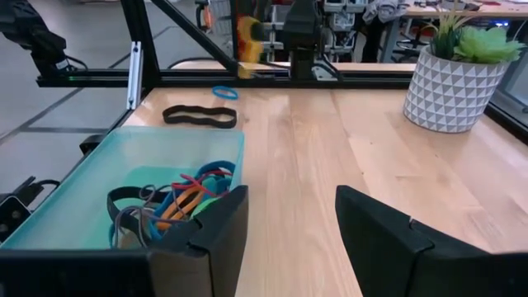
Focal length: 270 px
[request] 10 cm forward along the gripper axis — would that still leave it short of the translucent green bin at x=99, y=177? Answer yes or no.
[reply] yes
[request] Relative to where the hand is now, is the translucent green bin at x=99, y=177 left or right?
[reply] left
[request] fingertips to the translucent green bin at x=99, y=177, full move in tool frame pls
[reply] left: 23.2 cm, down: 10.3 cm, forward: 22.2 cm
